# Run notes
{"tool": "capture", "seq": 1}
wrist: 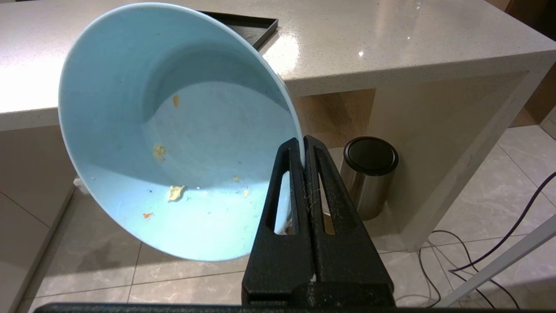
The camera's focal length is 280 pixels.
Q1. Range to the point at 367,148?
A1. 109.5 centimetres

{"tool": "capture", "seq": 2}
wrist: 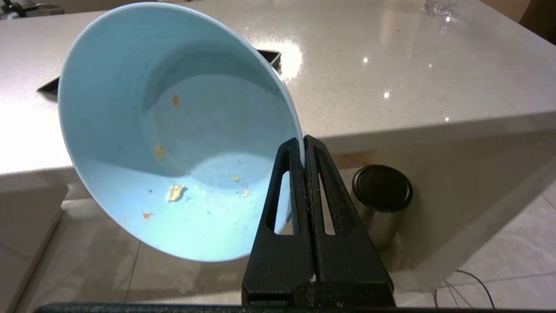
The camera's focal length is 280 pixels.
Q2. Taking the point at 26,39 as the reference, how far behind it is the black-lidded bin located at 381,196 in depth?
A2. 29.2 centimetres

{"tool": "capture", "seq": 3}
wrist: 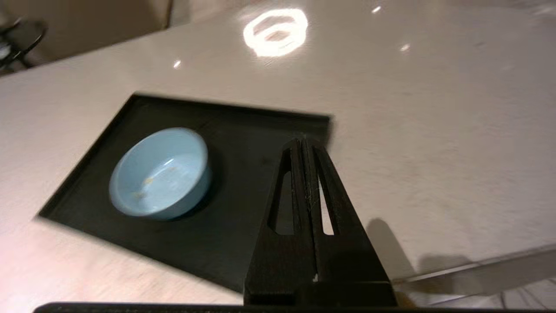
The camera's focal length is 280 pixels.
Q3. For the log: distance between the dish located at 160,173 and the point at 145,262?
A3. 12.3 centimetres

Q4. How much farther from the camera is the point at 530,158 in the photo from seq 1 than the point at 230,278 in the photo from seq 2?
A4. 30.2 centimetres

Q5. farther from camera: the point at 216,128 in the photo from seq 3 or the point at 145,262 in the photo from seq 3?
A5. the point at 216,128 in the photo from seq 3

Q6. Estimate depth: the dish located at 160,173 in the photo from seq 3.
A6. 40.4 centimetres

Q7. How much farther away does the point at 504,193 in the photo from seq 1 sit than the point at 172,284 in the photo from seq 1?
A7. 18.6 centimetres

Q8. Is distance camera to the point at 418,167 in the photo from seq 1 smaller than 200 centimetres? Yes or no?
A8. yes

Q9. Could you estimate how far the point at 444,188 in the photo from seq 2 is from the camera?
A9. 80.8 centimetres

